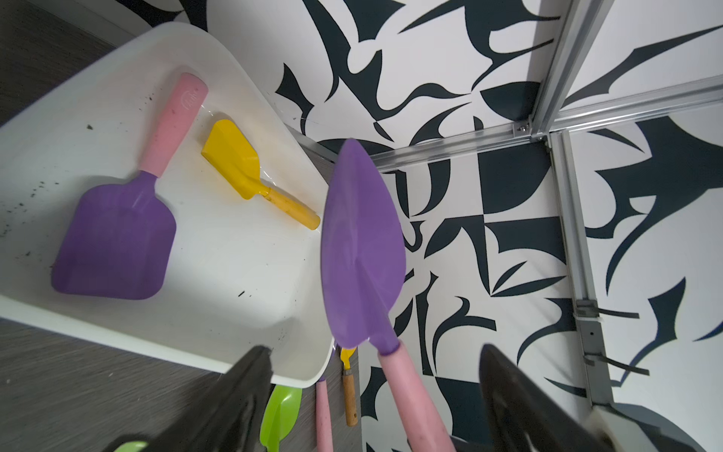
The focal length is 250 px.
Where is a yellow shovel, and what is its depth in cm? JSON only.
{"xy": [229, 153], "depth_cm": 29.3}
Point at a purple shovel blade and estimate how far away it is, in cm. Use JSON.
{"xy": [111, 261], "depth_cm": 19.8}
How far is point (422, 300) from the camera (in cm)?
59.5
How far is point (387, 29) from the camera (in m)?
0.294
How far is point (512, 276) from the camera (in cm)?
51.9
